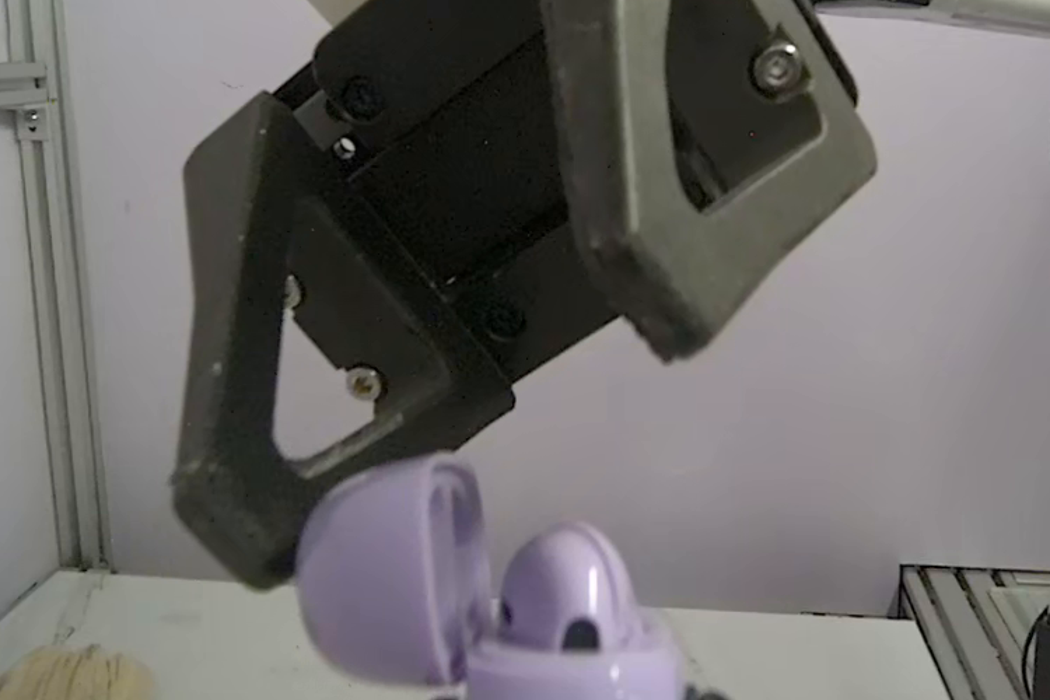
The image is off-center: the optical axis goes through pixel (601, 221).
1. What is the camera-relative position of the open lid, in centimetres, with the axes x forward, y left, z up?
(9.0, 1.9, -3.1)
